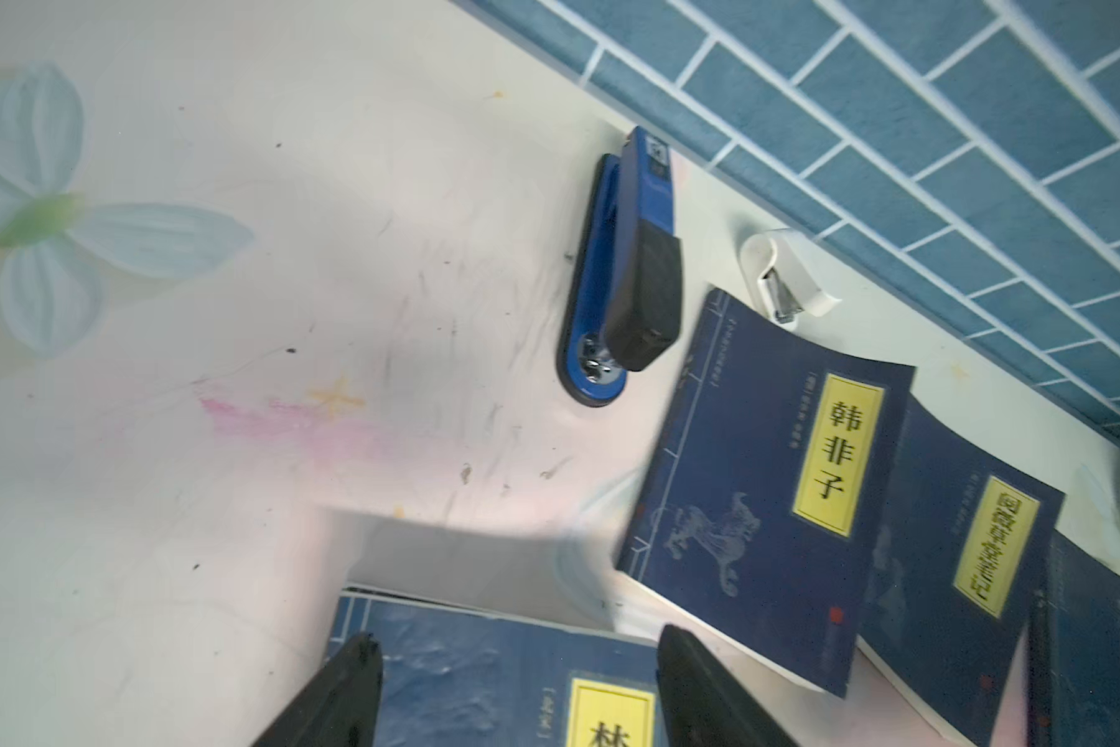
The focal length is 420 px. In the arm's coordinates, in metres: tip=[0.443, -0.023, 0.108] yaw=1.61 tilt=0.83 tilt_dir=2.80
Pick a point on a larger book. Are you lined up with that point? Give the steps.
Larger book: pixel (489, 678)
Spot straight below the gripper: (436, 587)
Gap right in the image ≈ 0.014 m
Gap up in the image ≈ -0.026 m
Image right, in the arm's axes = (cos(yaw), sin(yaw)) = (cos(1.61), sin(1.61)) = (-0.039, 0.999)
Image up, in the arm's axes = (-sin(yaw), cos(yaw)) = (-0.999, -0.039)
Move = gap right · image right + gap up · image up = 0.014 · (-0.039, 0.999) + (-0.026) · (-0.999, -0.039) = (0.025, 0.015) m
Target = tip + move = (0.443, -0.023) + (0.025, 0.015) = (0.468, -0.008) m
Length of the move = √(0.025² + 0.015²) = 0.029 m
Lined up (within 0.02 m)? 0.029 ≥ 0.02, so no
